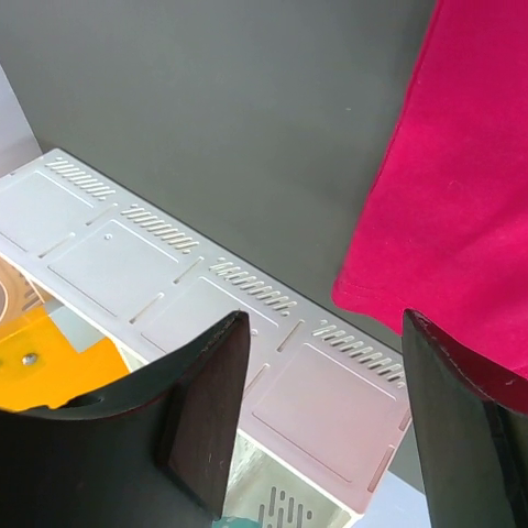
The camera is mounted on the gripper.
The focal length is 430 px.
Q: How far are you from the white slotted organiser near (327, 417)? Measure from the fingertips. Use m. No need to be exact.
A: 0.10 m.
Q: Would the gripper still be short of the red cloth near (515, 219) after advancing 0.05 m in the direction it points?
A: No.
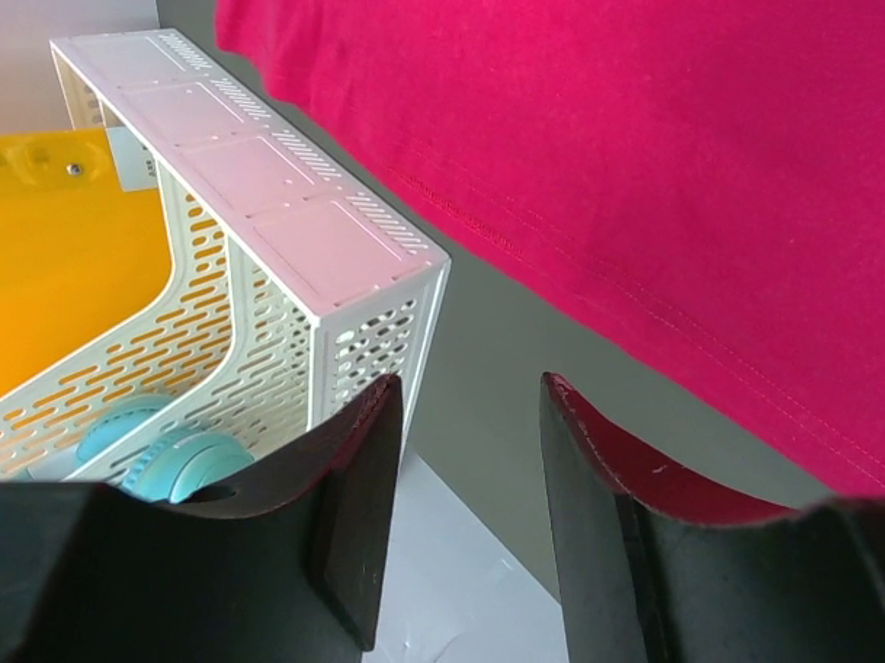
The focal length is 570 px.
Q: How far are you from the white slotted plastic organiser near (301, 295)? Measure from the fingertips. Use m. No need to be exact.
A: 0.15 m.
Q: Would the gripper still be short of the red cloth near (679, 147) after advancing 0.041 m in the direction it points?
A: Yes.
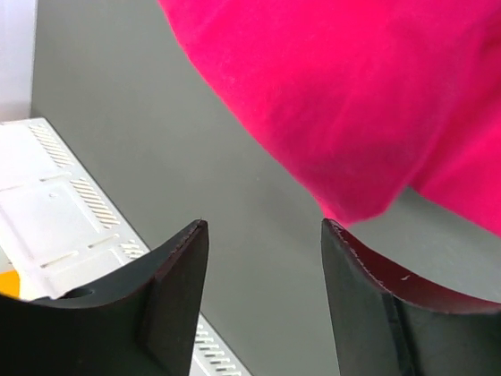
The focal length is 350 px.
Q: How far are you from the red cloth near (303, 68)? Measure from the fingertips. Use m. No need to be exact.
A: 0.07 m.
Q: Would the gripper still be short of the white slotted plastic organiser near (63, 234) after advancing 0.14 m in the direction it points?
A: No.
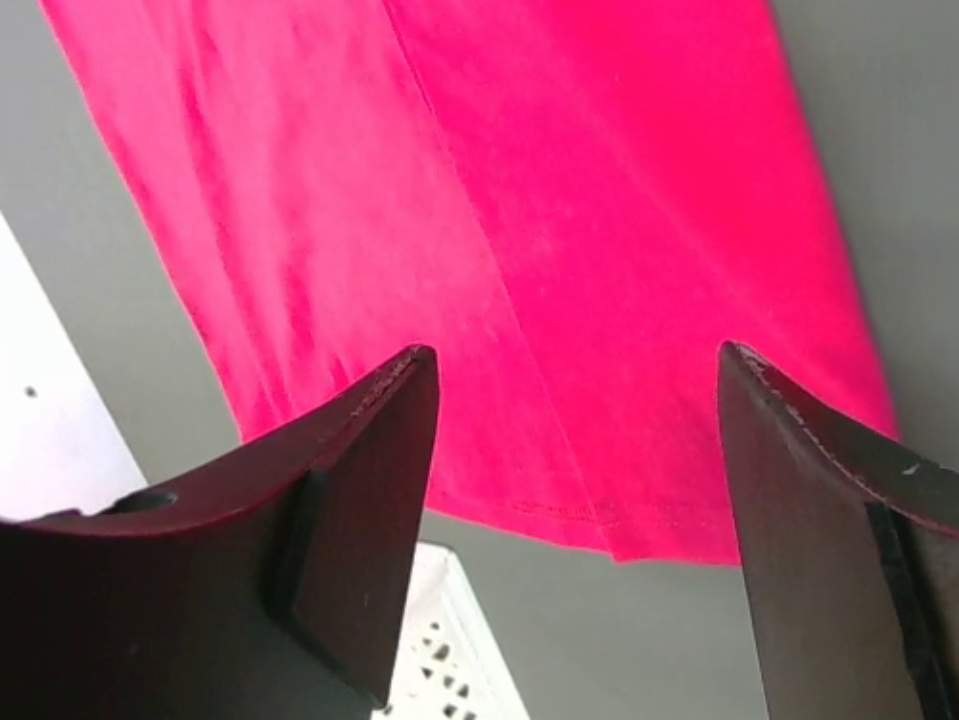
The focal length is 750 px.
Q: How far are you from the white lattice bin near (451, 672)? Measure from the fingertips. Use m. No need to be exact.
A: 0.26 m.
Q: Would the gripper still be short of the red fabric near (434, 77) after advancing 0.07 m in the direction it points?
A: Yes.
